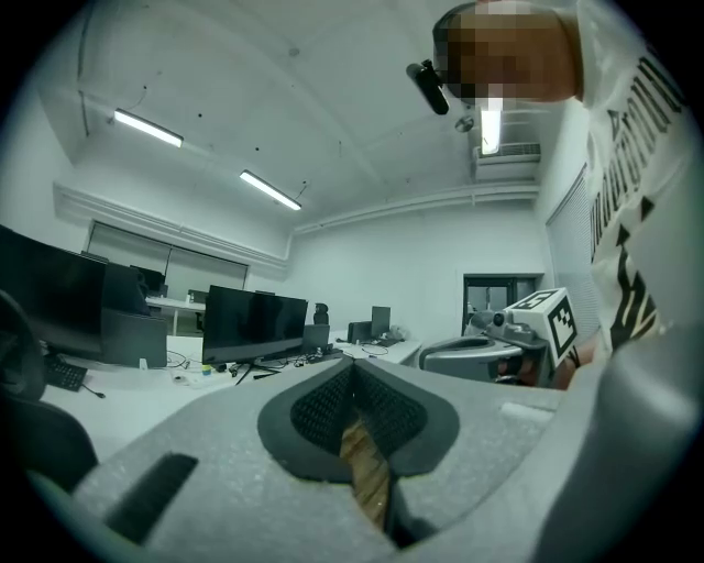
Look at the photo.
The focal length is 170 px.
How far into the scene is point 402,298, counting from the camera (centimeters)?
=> 261.0 centimeters
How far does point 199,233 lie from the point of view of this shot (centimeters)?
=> 237.6 centimeters
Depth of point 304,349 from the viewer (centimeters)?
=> 124.8 centimeters
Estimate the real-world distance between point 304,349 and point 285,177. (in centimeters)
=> 313.8 centimeters
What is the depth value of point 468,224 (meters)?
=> 2.266 meters
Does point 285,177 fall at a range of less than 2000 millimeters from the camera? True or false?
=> false
